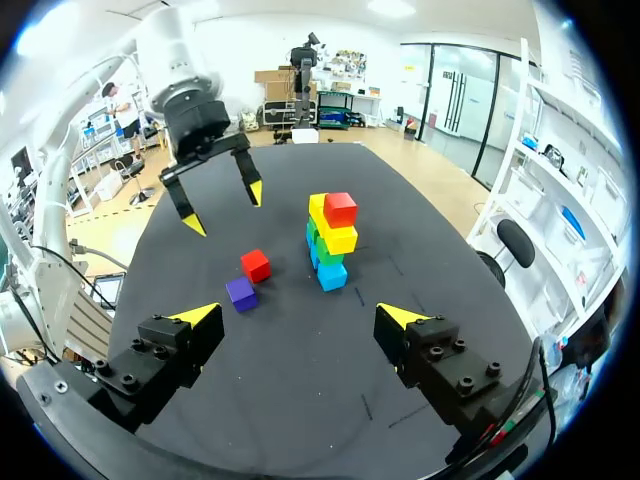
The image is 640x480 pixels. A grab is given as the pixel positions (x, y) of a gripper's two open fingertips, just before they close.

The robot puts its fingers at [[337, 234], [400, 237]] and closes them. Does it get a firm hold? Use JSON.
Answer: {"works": false, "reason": "finger_hits_object"}

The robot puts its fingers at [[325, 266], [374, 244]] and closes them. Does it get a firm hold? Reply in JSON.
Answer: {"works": false, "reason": "slips"}

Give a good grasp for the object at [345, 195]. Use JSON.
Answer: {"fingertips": [[305, 219], [360, 212]]}

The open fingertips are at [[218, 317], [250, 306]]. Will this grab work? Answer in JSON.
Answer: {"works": false, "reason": "finger_hits_object"}

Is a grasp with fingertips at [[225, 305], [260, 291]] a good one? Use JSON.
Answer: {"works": true}

